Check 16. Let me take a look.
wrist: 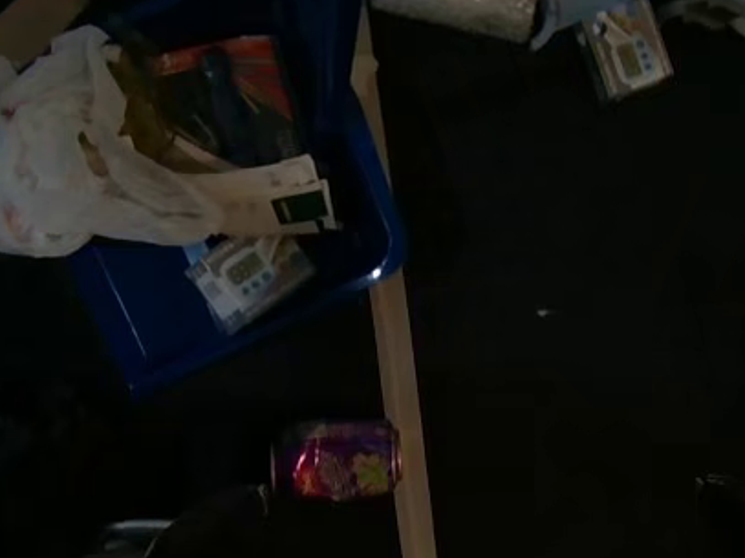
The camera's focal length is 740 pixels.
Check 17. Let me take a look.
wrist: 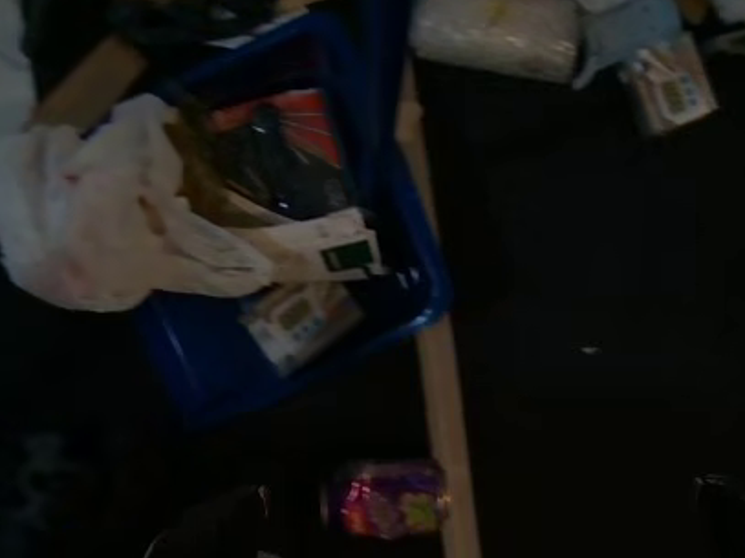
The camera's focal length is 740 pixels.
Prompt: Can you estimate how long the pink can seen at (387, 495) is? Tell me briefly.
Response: It's about 4 in long.

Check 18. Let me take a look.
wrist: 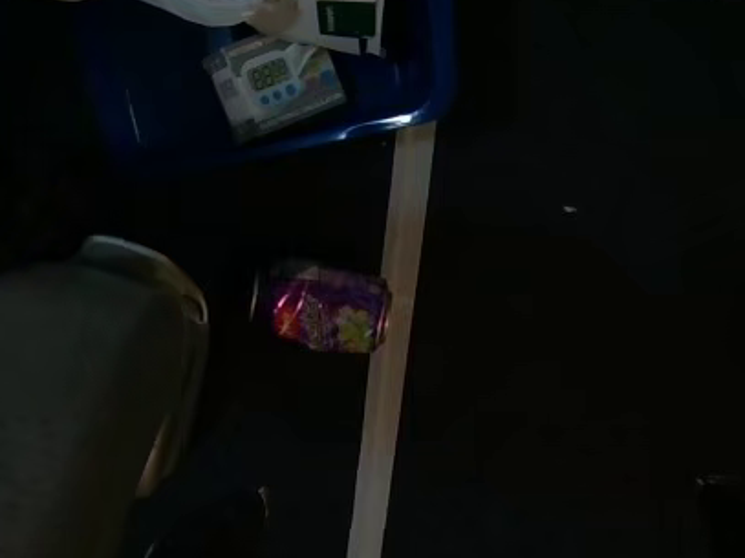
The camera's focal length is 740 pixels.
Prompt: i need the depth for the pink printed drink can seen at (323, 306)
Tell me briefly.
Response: Depth: 19 in.

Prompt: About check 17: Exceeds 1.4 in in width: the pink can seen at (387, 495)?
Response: Yes.

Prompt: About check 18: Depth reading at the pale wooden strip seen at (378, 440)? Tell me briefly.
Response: About 22 in.

